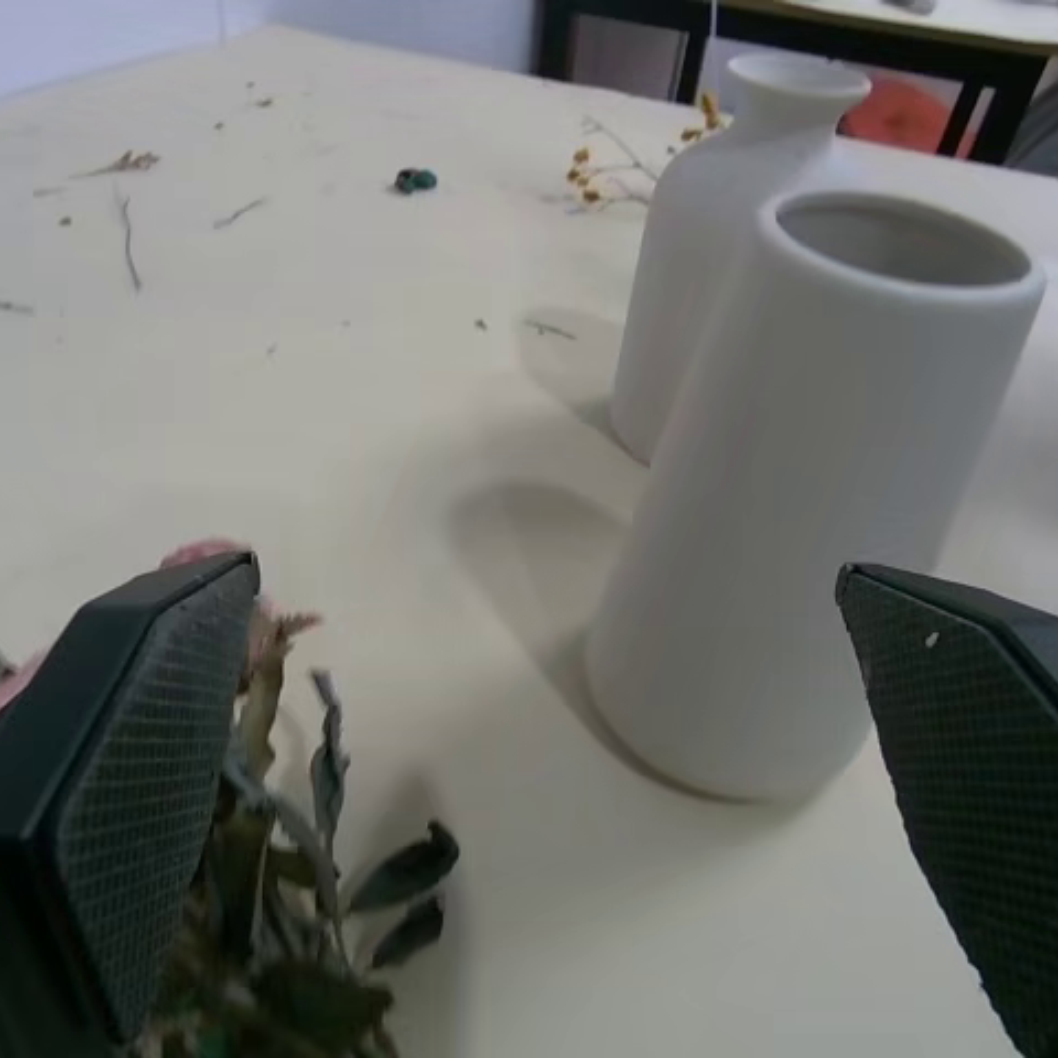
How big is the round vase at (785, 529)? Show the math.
Real size: about 14.7 cm
Edge pixels: (683, 783), (919, 203)
Apparent size = sqrt((919 - 683)^2 + (783 - 203)^2) = 626 px
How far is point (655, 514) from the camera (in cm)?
20.9
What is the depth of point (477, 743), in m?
0.229
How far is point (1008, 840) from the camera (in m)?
0.071
